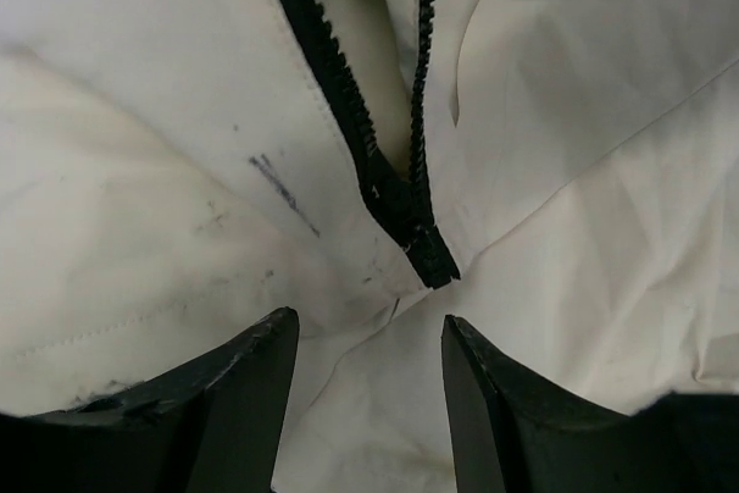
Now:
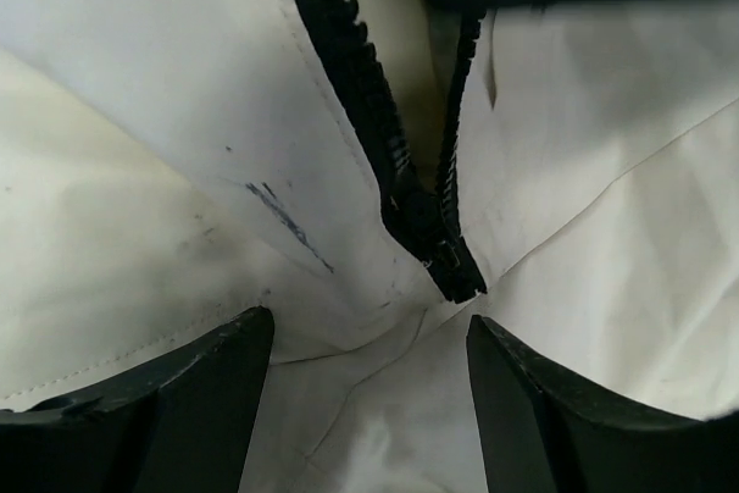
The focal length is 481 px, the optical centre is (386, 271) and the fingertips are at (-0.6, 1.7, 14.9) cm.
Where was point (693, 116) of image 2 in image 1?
[620, 134]
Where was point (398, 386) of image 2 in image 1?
[377, 355]
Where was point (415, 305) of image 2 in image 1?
[394, 284]
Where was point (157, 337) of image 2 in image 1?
[174, 304]
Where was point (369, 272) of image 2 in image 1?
[352, 245]
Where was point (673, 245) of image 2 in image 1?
[610, 243]
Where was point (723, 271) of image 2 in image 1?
[648, 265]
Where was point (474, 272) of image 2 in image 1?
[448, 259]
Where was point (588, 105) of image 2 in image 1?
[537, 124]
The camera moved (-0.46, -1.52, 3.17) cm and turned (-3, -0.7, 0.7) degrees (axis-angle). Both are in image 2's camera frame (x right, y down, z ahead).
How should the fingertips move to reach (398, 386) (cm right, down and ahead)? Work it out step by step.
Same point in image 1: (377, 355)
Lens distortion: small
Without the rotation = (377, 355) rotated by (3, 0.7, -0.7) degrees = (384, 329)
Parallax in y = 329 − 386 = -57 px
Pixels from centre = 329 − 271 = 58 px
Depth = (focal length × move down − pixels from centre × move ahead) / parallax = (481 × (-1.52) − 58 × 3.17) / (-57) = (-731.12 − 183.86) / (-57) = -914.98 / (-57) = 16.1 cm
Right of the camera = (x − centre x) × depth / focal length = (398 − 386) × 16.1 / 481 = 0.4 cm
Down from the camera = (y − centre y) × depth / focal length = (386 − 271) × 16.1 / 481 = 3.8 cm
Offset = (right, down, depth) − fingertips = (0.4, 3.8, 16.1) − (-0.6, 1.7, 14.9) = (1.0, 2.1, 1.2) cm
Between the fingers? no
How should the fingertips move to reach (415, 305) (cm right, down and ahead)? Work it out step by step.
Same point in image 1: (394, 284)
Lens distortion: small
Without the rotation = (394, 284) rotated by (3, 0.7, -0.7) degrees = (400, 259)
Parallax in y = 259 − 305 = -46 px
Pixels from centre = 259 − 271 = -12 px
Depth = (focal length × move down − pixels from centre × move ahead) / parallax = (481 × (-1.52) − (-12) × 3.17) / (-46) = (-731.12 − (-38.04)) / (-46) = -693.08 / (-46) = 15.1 cm
Right of the camera = (x − centre x) × depth / focal length = (415 − 386) × 15.1 / 481 = 0.9 cm
Down from the camera = (y − centre y) × depth / focal length = (305 − 271) × 15.1 / 481 = 1.1 cm
Offset = (right, down, depth) − fingertips = (0.9, 1.1, 15.1) − (-0.6, 1.7, 14.9) = (1.5, -0.6, 0.2) cm
Between the fingers? maybe
